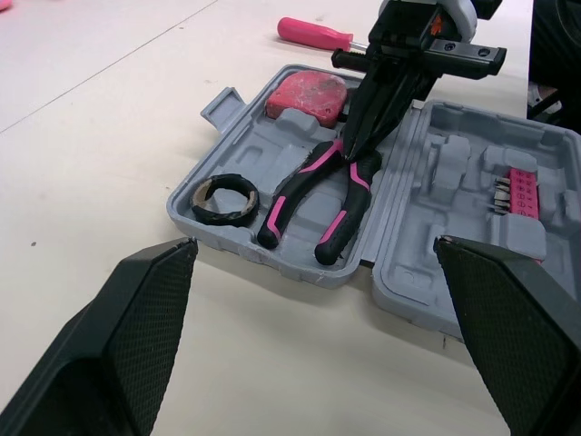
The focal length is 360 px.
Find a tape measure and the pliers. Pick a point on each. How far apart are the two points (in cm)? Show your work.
Tape measure: pixel (308, 95), depth ≈ 29.1 cm
Pliers: pixel (347, 203), depth ≈ 21.5 cm
Gap in the image plane ≈ 9.3 cm
Depth gap = 29.1 - 21.5 = 7.6 cm
Straight-line distance = √(gap in the image plane² + depth gap²) = √(9.3² + 7.6²) = 12.0 cm
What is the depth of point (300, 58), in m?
0.382
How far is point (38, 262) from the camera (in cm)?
21.2
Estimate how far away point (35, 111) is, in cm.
31.5
